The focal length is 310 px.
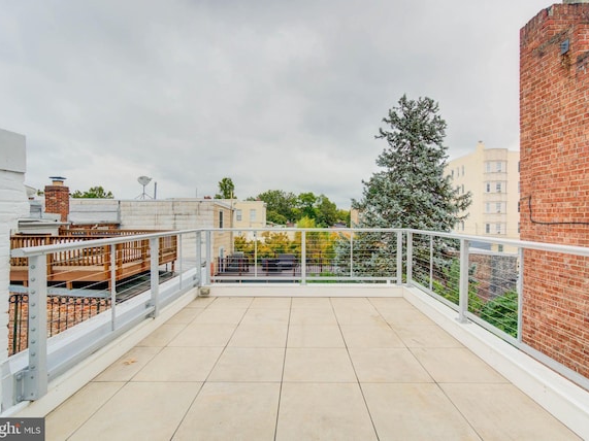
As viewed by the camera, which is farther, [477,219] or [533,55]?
[477,219]

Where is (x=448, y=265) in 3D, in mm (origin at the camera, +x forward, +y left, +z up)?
(7819, -3998, -1155)

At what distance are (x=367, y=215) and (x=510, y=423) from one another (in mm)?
7288

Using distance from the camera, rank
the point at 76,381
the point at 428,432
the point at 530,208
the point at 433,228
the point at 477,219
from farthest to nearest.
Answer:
the point at 477,219, the point at 433,228, the point at 530,208, the point at 76,381, the point at 428,432

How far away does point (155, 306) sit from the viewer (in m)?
3.17

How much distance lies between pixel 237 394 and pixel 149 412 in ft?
1.65

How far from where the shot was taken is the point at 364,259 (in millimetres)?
8398

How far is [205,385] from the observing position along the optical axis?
6.78ft

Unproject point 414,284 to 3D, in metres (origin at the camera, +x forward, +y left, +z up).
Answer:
(4.41, -1.75, -0.93)

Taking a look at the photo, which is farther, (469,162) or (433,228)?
(469,162)

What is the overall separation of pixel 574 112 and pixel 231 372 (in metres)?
4.73

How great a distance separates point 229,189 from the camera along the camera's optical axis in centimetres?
4993

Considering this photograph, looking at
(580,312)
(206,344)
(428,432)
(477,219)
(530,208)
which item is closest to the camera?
(428,432)

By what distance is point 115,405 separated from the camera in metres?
1.86

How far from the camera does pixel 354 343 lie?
9.06 ft

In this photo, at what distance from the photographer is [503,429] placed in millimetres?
1608

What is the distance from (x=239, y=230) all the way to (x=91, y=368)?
9.12 feet

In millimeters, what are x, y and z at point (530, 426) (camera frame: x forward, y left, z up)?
(1620, -1281, -1112)

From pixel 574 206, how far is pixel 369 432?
3719 millimetres

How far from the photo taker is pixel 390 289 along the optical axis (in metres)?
4.43

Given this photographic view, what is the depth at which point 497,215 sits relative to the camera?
1156 inches

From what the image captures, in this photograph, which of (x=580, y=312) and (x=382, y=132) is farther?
(x=382, y=132)

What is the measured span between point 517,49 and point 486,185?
2832 cm
